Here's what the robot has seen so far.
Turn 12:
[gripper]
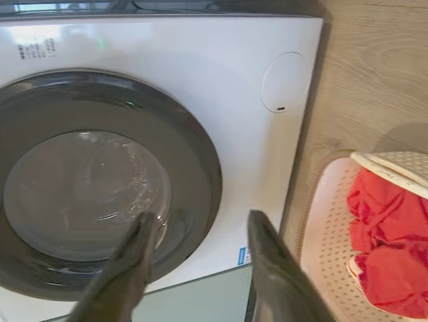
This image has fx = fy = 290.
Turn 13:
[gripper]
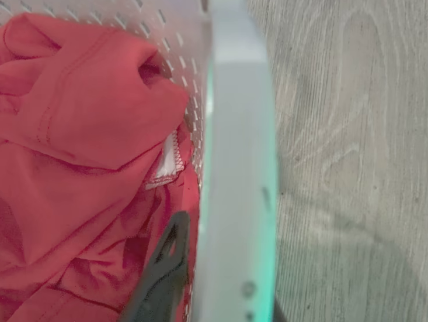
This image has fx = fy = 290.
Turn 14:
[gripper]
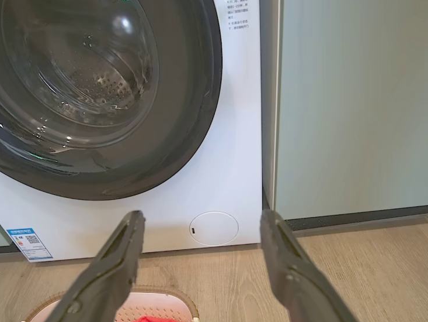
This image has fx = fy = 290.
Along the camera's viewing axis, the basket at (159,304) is 47.1 centimeters out.
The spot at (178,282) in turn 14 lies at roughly 64.6 centimeters from the camera.
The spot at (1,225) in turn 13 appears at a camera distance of 14.6 centimeters.
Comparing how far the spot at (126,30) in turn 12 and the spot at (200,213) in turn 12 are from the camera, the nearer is the spot at (126,30) in turn 12.
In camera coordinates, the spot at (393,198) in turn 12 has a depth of 40.7 centimeters.
